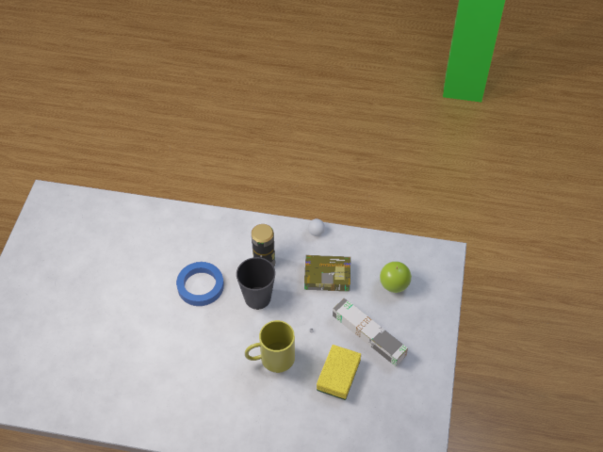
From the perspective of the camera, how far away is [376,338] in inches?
78.18

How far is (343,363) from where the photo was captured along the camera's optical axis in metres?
1.956

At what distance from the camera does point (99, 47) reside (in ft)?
11.946

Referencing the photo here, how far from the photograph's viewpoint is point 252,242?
2049 mm

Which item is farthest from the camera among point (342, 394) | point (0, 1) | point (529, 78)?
point (0, 1)

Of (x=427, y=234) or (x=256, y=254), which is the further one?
(x=427, y=234)

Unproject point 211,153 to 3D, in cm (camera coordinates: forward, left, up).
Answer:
(330.3, 33.6, 26.9)

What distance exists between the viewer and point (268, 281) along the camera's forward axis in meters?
2.071

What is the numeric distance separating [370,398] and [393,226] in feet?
4.057

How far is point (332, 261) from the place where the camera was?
83.28 inches

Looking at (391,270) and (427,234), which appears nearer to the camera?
(391,270)

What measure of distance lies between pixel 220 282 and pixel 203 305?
6.6cm

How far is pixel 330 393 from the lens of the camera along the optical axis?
1.935m

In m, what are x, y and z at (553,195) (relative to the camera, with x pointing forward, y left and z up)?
(3.184, -0.907, 0.110)

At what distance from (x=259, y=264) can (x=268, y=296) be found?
0.251 ft

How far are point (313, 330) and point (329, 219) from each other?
1123mm

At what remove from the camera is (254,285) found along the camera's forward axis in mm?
2100

